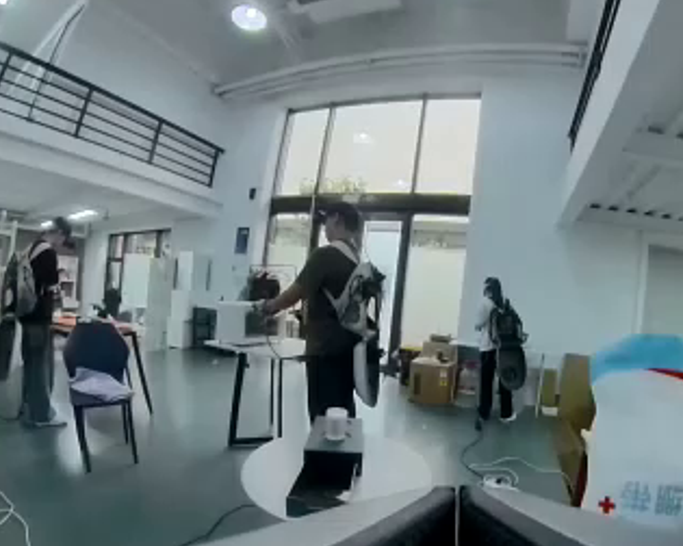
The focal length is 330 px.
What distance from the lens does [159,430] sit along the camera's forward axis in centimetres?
244.8

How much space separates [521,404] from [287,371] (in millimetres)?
3056

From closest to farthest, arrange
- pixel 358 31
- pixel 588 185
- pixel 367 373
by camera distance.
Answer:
pixel 367 373 → pixel 588 185 → pixel 358 31

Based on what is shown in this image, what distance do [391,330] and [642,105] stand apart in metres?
4.191

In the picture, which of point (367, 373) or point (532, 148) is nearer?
point (367, 373)

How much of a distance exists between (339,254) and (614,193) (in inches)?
131.33

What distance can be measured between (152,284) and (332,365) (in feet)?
17.781

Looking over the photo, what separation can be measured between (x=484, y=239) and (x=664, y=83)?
3137 millimetres

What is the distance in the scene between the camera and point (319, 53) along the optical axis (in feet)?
17.608

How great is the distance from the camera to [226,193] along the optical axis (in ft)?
20.448

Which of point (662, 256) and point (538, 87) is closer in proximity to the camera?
point (662, 256)

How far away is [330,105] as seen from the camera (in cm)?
594.1

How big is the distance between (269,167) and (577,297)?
5359 mm

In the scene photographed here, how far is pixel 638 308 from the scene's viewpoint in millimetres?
3017

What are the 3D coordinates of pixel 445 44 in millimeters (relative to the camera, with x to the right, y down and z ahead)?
(1284, -3440, 4345)

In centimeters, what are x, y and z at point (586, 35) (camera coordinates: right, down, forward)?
(296.3, -346.4, 326.2)

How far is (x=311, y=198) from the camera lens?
574.8cm

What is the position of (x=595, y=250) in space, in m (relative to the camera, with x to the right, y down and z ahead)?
(3.176, -0.410, 3.405)

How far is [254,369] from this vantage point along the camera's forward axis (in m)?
4.530

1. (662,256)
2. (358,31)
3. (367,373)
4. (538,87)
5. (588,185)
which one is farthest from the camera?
(358,31)

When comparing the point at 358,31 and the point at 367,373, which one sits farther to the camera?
the point at 358,31

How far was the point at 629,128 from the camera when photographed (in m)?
1.479

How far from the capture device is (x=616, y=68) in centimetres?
128.0
